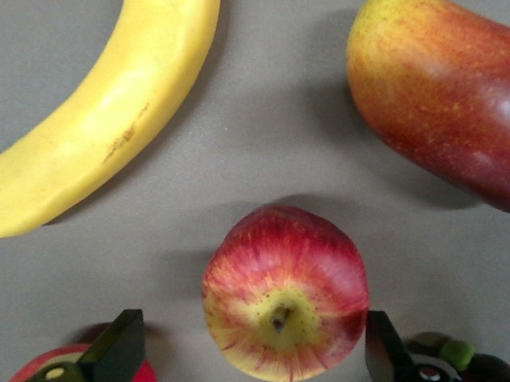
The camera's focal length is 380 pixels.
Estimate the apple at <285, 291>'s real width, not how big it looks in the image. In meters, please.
Approx. 0.066 meters.
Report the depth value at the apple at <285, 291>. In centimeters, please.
Approx. 13.9 centimeters.
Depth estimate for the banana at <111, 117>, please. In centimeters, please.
Approx. 15.6 centimeters.
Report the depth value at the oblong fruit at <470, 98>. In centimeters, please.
Approx. 13.4 centimeters.
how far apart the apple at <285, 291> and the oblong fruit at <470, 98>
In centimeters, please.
Approx. 9.6 centimeters.
